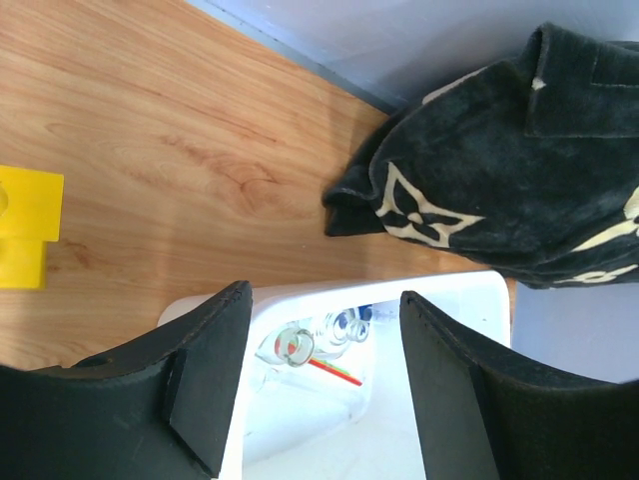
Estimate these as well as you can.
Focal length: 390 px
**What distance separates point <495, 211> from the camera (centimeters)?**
42.6

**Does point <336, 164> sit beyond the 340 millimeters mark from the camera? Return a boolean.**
true

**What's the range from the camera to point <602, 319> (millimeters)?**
787

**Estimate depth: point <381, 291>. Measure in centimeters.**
27.3

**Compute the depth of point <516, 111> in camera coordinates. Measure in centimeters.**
35.1

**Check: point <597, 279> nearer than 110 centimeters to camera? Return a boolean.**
true

